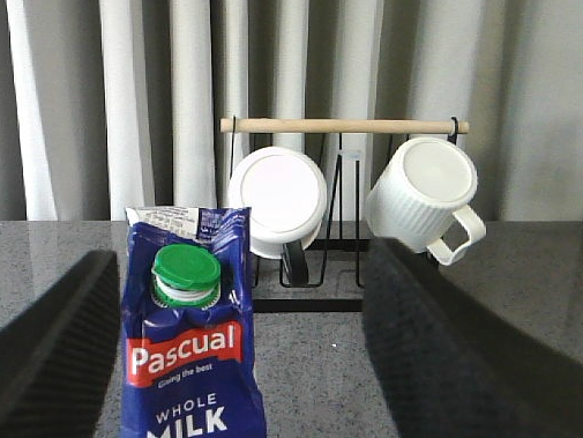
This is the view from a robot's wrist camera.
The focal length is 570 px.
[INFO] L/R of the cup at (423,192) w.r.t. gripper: right
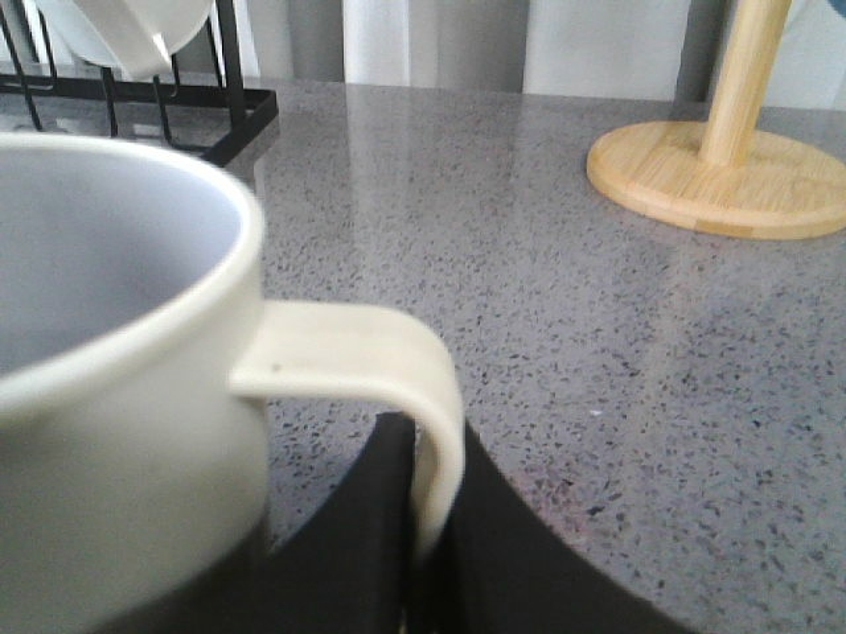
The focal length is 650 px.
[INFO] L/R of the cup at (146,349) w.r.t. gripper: left
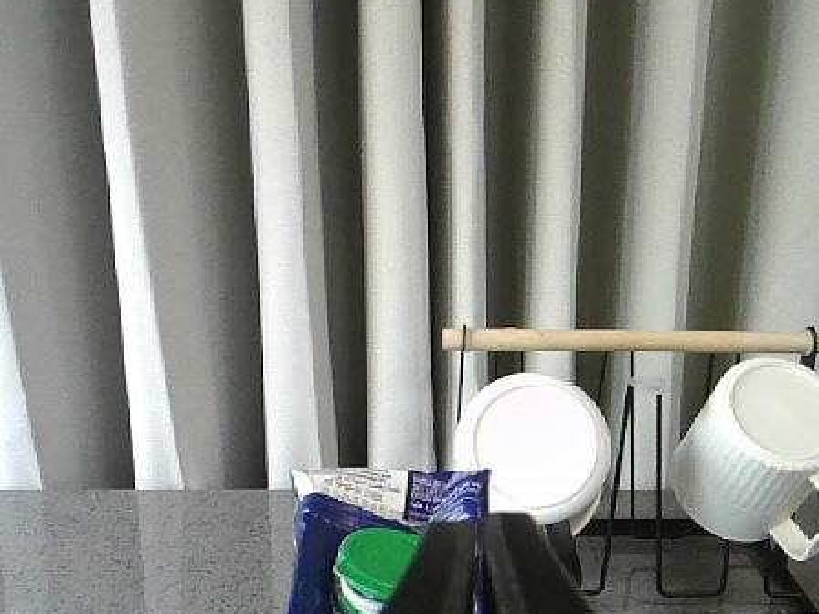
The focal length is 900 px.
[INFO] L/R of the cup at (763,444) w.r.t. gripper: right
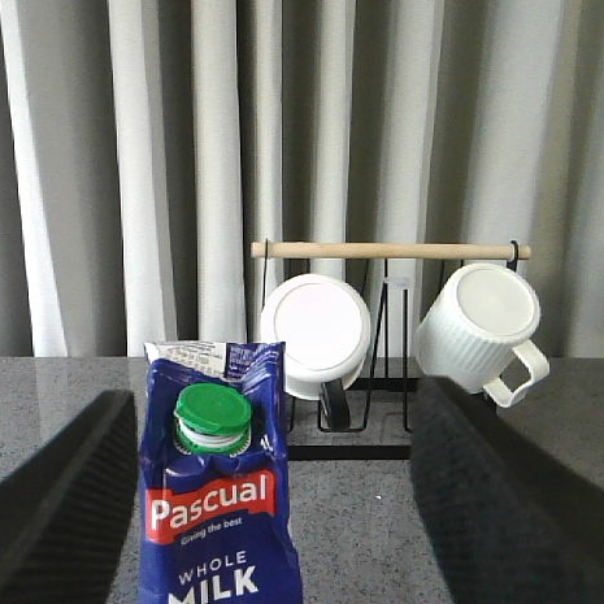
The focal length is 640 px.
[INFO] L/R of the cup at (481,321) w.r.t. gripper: right
